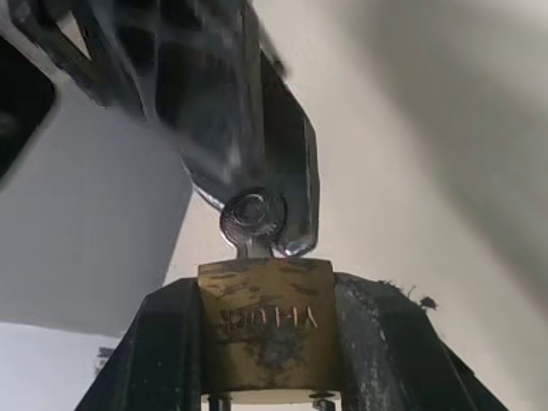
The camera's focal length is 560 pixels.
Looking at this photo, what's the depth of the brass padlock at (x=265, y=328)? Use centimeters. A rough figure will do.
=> About 9 centimeters from the camera.
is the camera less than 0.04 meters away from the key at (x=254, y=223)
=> no
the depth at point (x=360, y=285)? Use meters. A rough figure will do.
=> Its depth is about 0.09 meters.
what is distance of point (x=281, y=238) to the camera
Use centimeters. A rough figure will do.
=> Roughly 11 centimeters.
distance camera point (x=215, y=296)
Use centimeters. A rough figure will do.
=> It's about 9 centimeters away.
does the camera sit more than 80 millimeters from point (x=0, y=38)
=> yes
